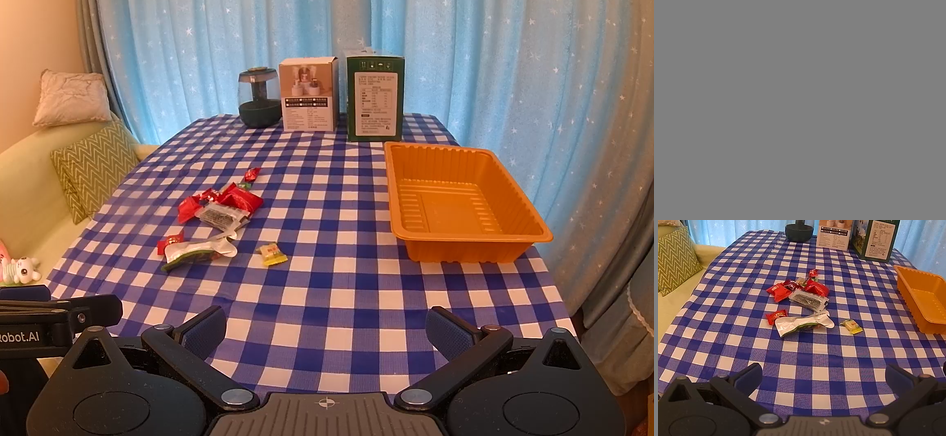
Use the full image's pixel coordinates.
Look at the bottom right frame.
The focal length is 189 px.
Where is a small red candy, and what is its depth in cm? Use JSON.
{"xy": [776, 316], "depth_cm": 37.8}
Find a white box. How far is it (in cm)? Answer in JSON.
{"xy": [835, 225], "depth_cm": 68.3}
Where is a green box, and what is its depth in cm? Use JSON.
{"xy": [877, 232], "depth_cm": 62.5}
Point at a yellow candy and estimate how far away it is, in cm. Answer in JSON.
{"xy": [851, 326], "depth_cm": 39.3}
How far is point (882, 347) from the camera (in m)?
0.372
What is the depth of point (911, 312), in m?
0.468
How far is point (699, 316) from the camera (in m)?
0.358
